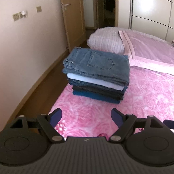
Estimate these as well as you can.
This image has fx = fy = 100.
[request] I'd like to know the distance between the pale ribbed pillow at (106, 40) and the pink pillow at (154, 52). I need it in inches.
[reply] 17.6 inches.
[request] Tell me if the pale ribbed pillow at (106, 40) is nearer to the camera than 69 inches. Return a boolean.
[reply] True
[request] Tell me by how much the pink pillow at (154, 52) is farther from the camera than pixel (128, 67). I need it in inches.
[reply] 8.4 inches.
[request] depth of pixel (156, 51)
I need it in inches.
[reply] 26.8 inches.
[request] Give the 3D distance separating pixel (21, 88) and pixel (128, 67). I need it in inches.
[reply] 51.2 inches.
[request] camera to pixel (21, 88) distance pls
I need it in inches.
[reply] 45.4 inches.
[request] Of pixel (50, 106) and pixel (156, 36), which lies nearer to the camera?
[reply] Pixel (50, 106).
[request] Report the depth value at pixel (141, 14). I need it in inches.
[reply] 57.1 inches.
